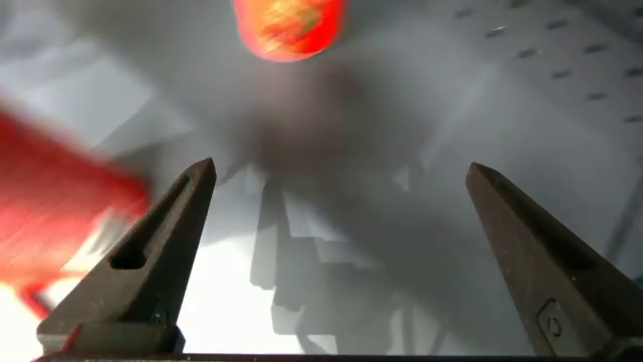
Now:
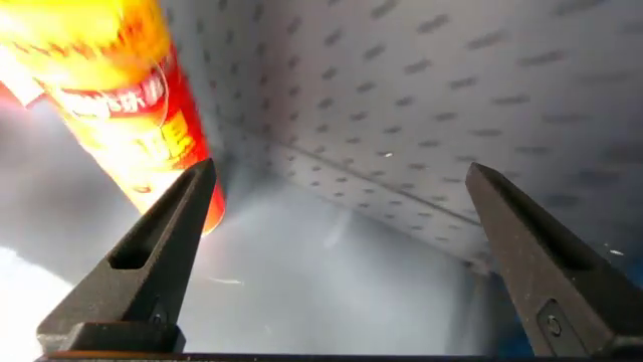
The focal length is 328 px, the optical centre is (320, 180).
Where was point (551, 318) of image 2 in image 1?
on the gripper
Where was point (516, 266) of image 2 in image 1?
on the gripper
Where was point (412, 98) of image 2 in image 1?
out of view
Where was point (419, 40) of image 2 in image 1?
out of view
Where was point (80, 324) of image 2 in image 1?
on the gripper
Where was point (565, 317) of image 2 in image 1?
on the gripper
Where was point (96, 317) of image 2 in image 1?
on the gripper
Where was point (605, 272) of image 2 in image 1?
on the gripper
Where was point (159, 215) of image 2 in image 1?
on the gripper
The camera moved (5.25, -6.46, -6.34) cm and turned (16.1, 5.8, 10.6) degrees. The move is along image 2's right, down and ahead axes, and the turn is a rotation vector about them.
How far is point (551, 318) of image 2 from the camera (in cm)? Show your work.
Match in image 1: it moves with the camera, so can't triangulate
Depth ≈ 7.7 cm
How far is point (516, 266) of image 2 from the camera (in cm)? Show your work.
Match in image 1: it moves with the camera, so can't triangulate
Depth ≈ 9.1 cm
